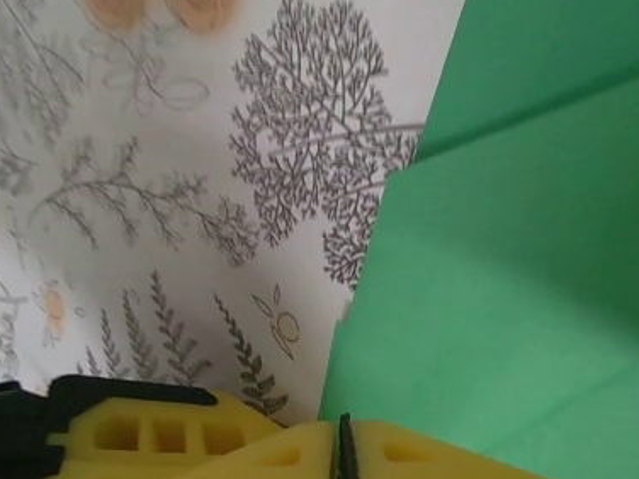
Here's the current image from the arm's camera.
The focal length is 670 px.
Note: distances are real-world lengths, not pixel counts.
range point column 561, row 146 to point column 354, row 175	47 millimeters.
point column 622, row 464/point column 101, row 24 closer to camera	Point column 622, row 464.
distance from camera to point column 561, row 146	110 millimeters.
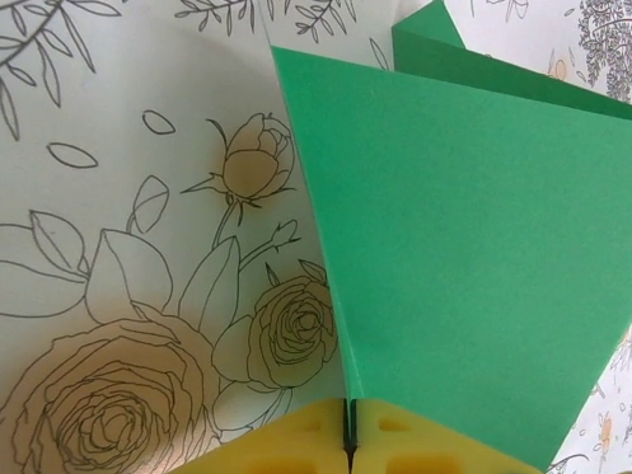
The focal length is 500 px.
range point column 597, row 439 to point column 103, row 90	280 millimeters.
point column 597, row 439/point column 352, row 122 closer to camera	Point column 352, row 122.
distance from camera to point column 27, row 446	81 millimeters.
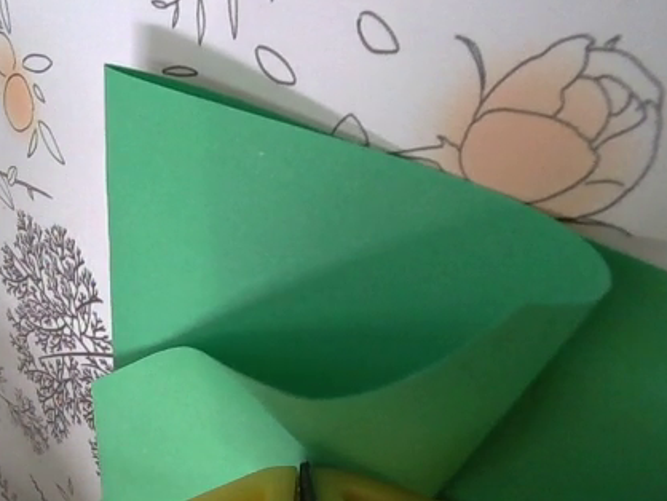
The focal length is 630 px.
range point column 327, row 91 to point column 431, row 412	39 millimeters.
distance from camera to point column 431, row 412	72 millimeters.
